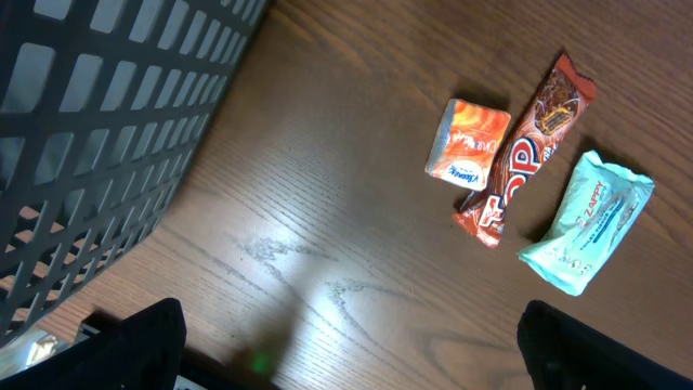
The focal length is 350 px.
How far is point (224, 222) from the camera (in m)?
0.38
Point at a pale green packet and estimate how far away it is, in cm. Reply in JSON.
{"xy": [607, 193], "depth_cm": 30.8}
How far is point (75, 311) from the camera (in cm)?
41.8
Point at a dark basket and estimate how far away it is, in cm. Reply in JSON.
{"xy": [119, 66], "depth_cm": 16.5}
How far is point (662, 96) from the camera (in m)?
0.32
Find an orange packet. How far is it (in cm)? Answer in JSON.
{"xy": [472, 126], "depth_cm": 30.9}
